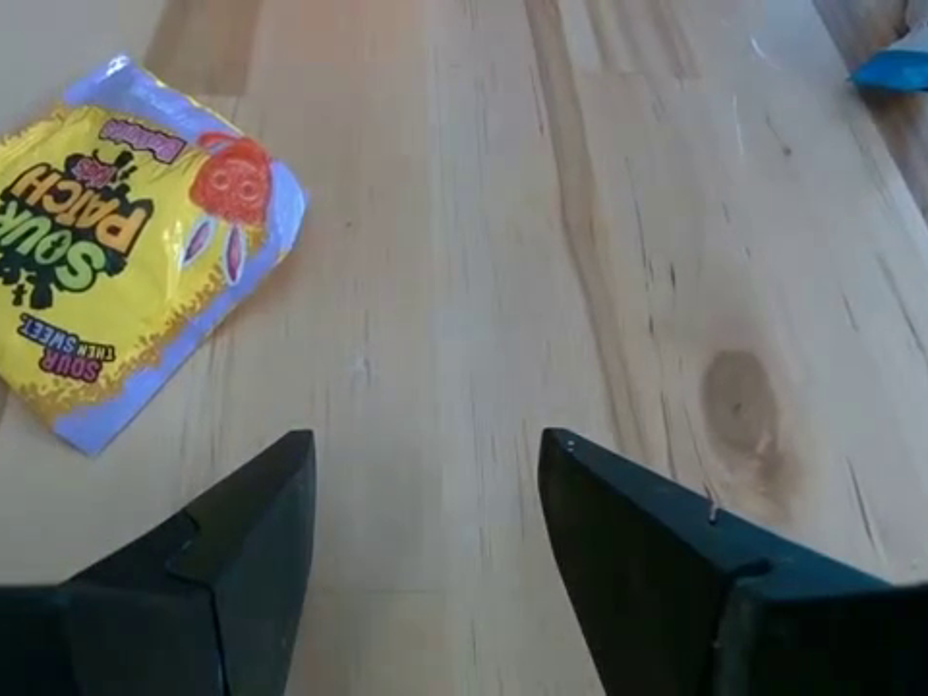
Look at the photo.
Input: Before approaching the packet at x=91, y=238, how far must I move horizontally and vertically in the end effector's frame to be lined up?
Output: Go 0.069 metres left and 0.032 metres up.
